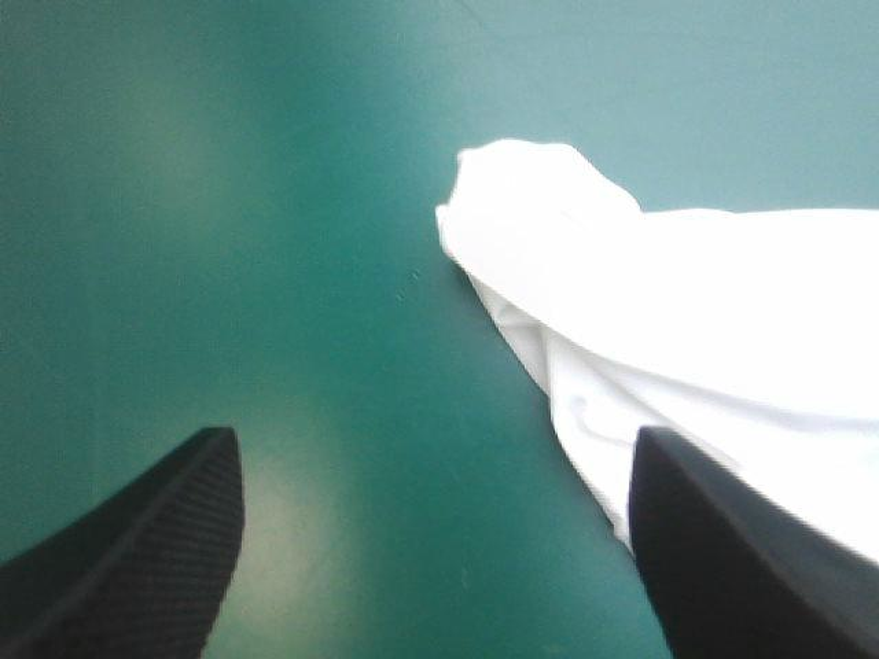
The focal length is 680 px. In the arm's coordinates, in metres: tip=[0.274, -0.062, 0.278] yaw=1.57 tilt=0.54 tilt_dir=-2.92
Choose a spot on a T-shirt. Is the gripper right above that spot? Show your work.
T-shirt: pixel (688, 331)
Going straight down, the gripper lands at: (496, 428)
Gap right in the image ≈ 0.089 m
Gap up in the image ≈ 0.042 m
Image right, in the arm's axes = (cos(yaw), sin(yaw)) = (cos(1.57), sin(1.57)) = (0.001, 1.000)
Image up, in the arm's axes = (-sin(yaw), cos(yaw)) = (-1.000, 0.001)
Move = gap right × image right + gap up × image up = 0.089 × (0.001, 1.000) + 0.042 × (-1.000, 0.001) = (-0.042, 0.089) m
Goal = tip + move = (0.274, -0.062) + (-0.042, 0.089) = (0.232, 0.027) m
Length of the move = √((-0.042)² + 0.089²) = 0.098 m
Lined up (within 0.02 m)? 0.098 ≥ 0.02, so no
